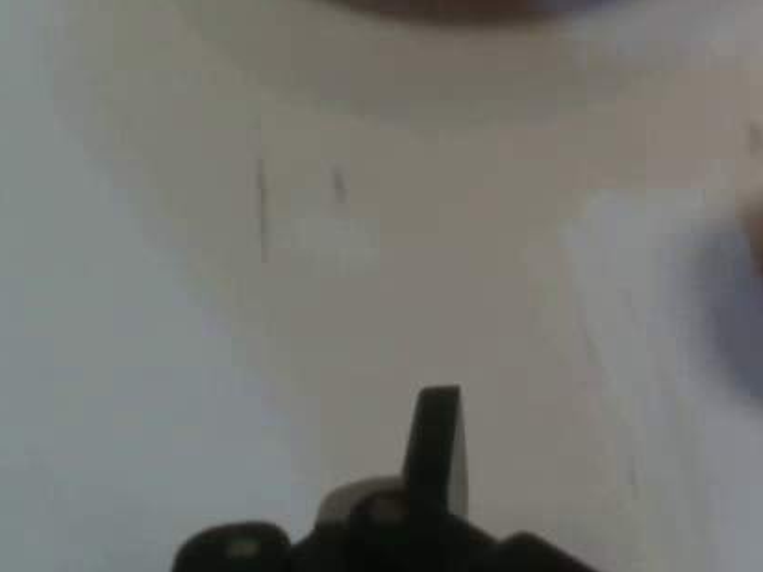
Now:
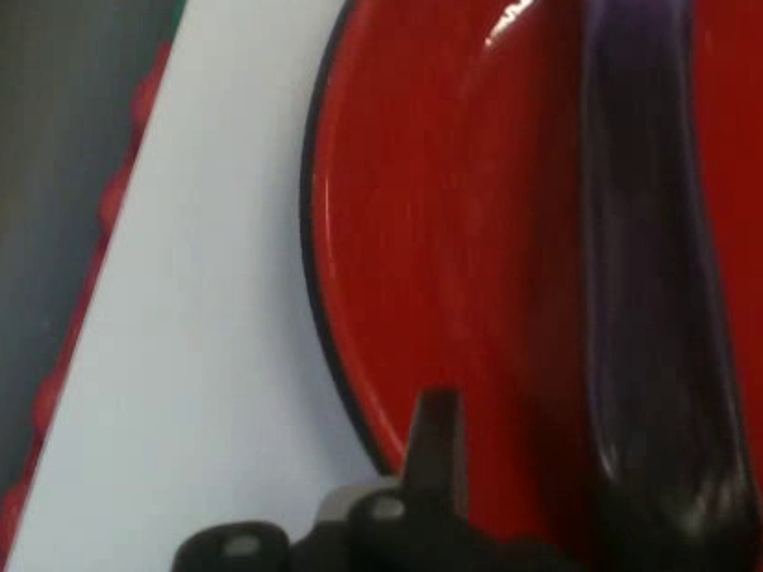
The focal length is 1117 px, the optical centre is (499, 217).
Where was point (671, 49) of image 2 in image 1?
out of view
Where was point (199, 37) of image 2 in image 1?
out of view
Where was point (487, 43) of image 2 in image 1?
out of view
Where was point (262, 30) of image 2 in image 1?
out of view
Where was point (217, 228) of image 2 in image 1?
out of view
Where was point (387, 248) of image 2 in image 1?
out of view
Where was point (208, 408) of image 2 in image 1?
out of view
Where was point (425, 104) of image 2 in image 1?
out of view
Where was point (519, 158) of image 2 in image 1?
out of view
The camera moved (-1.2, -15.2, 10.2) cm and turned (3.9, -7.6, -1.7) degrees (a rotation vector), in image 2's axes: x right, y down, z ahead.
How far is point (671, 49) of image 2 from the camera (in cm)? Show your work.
In image 1: out of view, so can't triangulate
Estimated depth ≈ 27.5 cm
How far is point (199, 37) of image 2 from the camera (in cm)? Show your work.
In image 1: out of view, so can't triangulate
Estimated depth ≈ 32.2 cm
